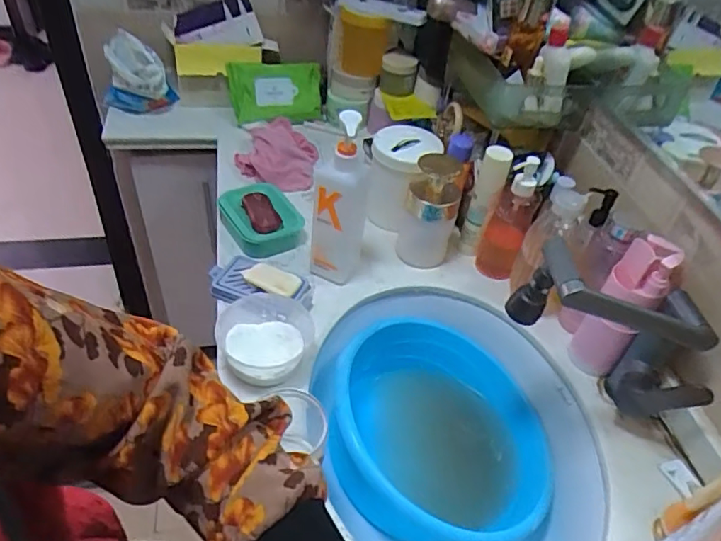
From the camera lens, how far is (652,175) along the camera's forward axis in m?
0.723

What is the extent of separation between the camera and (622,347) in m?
0.737

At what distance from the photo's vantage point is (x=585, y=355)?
2.586 feet

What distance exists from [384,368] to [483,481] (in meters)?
0.210

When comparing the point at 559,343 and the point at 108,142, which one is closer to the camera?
the point at 559,343

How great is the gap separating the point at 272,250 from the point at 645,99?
1.967 feet

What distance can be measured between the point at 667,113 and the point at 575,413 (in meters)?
0.487

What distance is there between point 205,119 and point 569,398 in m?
0.805

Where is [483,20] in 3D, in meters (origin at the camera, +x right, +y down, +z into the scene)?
(0.192, -0.392, 0.878)

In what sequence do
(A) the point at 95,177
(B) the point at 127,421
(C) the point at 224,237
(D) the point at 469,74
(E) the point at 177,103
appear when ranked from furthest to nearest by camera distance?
(A) the point at 95,177, (E) the point at 177,103, (D) the point at 469,74, (C) the point at 224,237, (B) the point at 127,421

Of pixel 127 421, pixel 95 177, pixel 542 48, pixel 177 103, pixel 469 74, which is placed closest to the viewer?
pixel 127 421

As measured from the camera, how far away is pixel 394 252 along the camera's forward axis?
0.959m

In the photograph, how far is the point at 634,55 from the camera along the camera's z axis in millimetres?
792

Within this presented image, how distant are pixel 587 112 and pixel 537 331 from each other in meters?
0.330

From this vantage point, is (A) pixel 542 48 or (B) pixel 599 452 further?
(A) pixel 542 48

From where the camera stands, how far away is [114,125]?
111.3cm

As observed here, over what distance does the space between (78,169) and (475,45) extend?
2.352m

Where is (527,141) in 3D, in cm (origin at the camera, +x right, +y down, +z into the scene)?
(27.7, -21.5, 93.2)

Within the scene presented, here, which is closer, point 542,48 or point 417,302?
point 542,48

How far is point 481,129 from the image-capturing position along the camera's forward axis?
3.205 ft

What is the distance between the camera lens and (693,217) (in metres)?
0.652

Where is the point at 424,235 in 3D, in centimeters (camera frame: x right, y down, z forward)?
(10.5, -5.7, 91.6)

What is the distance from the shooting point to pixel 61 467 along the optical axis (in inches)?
12.09
